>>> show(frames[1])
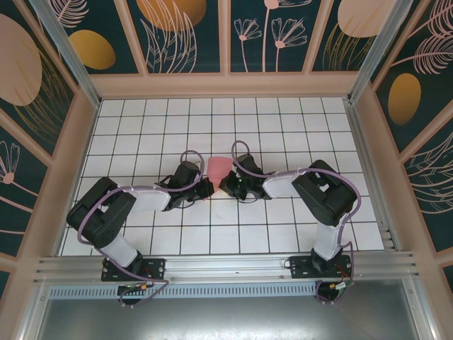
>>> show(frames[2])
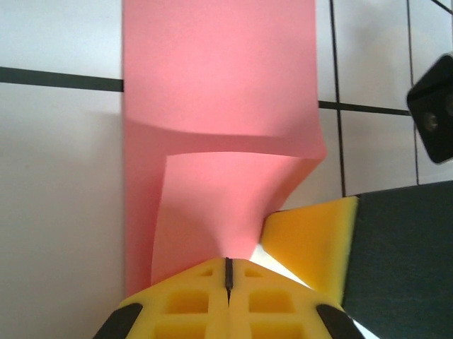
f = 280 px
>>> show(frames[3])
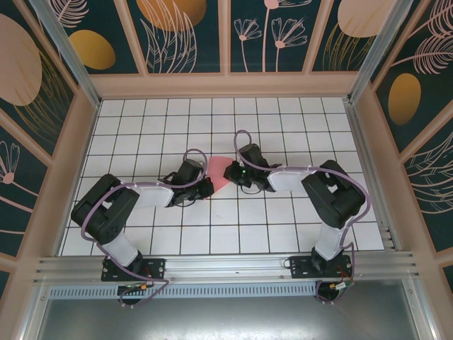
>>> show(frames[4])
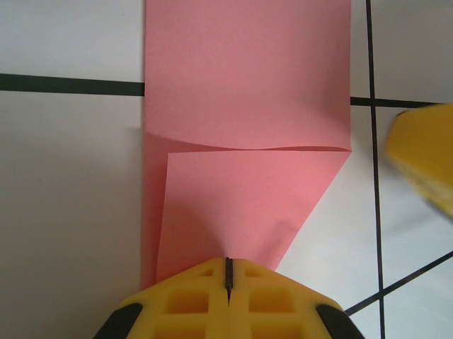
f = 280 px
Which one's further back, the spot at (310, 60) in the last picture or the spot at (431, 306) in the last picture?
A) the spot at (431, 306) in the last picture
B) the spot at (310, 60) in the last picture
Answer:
A)
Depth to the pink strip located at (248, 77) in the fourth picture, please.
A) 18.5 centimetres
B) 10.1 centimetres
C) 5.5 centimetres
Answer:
B)
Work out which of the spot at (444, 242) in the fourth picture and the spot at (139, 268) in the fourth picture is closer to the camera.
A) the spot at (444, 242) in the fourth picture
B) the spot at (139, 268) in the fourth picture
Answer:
B)
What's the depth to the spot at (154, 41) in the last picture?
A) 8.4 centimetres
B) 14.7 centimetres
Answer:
A)
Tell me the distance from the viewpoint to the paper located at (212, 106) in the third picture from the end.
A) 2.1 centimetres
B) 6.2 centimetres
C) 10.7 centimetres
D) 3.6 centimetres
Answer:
C)
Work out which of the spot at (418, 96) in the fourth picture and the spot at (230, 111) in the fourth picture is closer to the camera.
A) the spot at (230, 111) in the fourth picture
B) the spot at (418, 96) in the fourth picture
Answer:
A)
